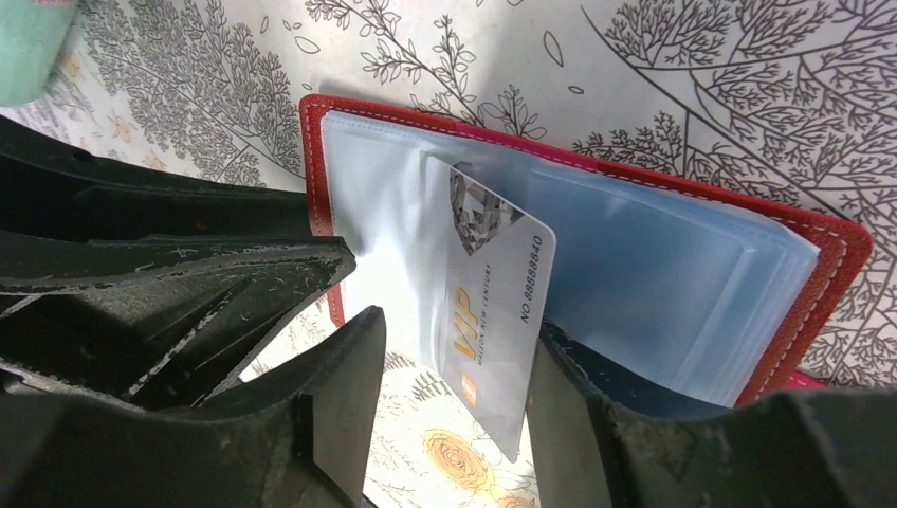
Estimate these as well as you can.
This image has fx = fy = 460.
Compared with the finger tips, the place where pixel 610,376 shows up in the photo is lower.
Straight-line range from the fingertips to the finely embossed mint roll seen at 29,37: 235 millimeters.
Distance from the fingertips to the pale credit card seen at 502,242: 42 millimeters.
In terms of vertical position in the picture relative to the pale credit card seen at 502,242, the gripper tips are further down.
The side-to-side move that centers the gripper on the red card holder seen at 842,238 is 82 millimeters right.
